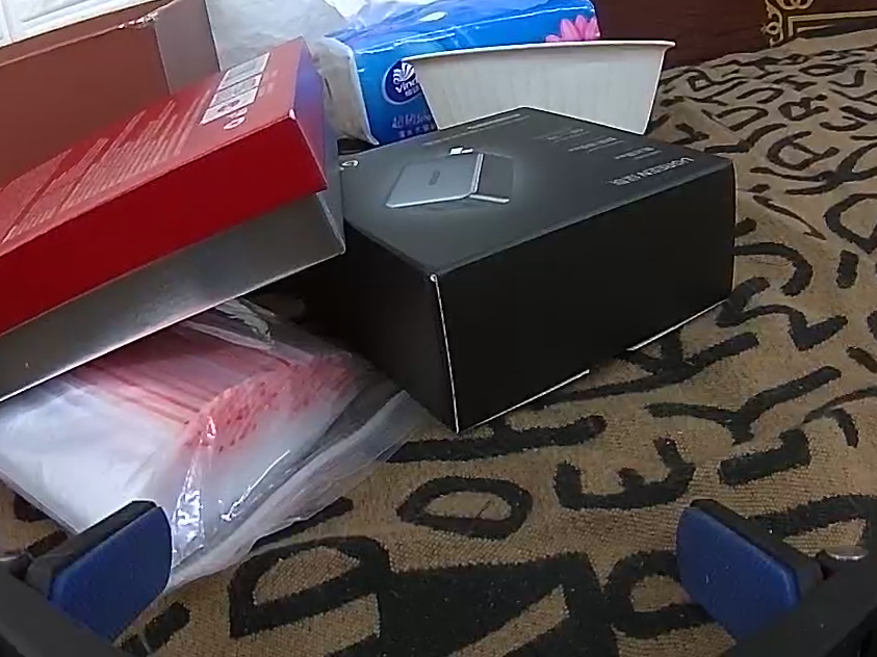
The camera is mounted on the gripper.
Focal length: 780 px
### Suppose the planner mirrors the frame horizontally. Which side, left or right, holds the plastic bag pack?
right

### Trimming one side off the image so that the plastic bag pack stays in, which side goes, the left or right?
right

